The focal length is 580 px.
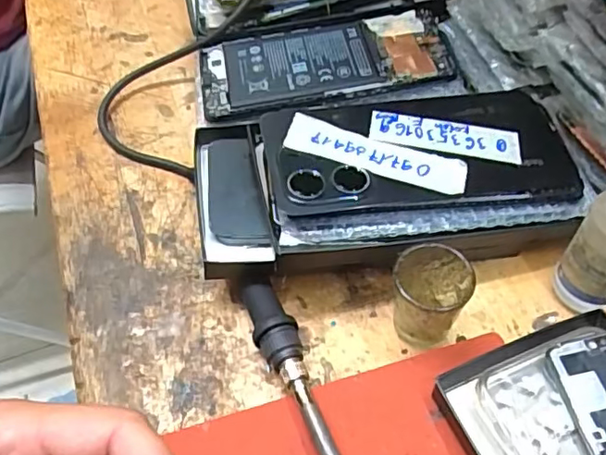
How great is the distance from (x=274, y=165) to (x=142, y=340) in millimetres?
115

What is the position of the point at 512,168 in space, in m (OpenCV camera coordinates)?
(0.109, -0.030, 0.300)

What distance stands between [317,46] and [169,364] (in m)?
0.222

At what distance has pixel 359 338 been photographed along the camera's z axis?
0.984ft

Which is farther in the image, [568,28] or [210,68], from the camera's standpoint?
[210,68]

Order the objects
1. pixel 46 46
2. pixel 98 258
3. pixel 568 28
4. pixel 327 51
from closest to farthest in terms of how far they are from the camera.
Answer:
pixel 568 28
pixel 98 258
pixel 327 51
pixel 46 46

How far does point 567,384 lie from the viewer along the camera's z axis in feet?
0.865

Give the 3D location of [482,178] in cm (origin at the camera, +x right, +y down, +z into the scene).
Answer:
(9.2, -2.5, 29.6)

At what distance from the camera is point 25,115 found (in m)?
0.700

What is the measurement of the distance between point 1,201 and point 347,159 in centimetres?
59.8

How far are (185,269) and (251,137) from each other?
0.086 m

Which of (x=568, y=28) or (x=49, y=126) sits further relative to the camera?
(x=49, y=126)

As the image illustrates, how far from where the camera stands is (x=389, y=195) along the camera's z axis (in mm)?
288

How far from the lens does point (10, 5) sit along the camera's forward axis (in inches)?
25.61

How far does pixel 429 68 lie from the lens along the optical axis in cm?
35.9

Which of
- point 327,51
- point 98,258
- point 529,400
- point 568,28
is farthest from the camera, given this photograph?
point 327,51

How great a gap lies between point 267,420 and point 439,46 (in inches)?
9.86

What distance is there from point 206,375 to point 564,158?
0.716 ft

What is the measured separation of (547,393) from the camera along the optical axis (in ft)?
0.875

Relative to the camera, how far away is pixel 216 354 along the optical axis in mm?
298

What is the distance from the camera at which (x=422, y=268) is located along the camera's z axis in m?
0.286

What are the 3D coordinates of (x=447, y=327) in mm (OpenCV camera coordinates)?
(74, 51, 294)

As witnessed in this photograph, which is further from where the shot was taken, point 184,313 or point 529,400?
point 184,313
